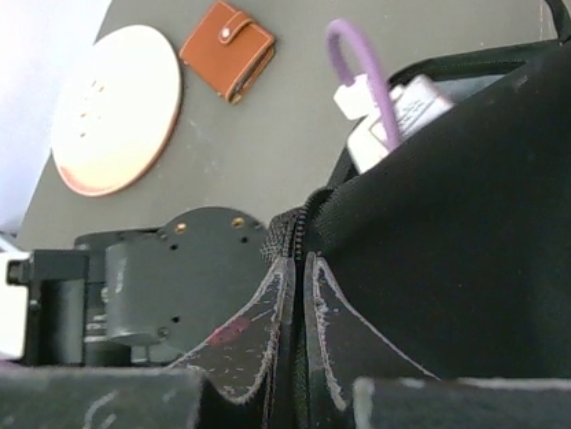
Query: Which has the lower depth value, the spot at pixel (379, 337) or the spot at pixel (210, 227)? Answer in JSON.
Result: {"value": "spot at pixel (379, 337)"}
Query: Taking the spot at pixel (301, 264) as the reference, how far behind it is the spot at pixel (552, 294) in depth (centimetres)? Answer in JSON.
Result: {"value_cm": 14.7}
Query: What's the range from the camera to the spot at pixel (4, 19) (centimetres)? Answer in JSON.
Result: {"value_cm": 67.6}
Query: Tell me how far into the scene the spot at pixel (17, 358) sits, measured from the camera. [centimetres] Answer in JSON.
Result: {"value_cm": 23.9}
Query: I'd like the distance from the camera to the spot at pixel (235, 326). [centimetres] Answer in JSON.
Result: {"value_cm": 9.7}
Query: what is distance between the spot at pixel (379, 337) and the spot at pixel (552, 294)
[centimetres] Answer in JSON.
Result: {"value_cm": 23.6}
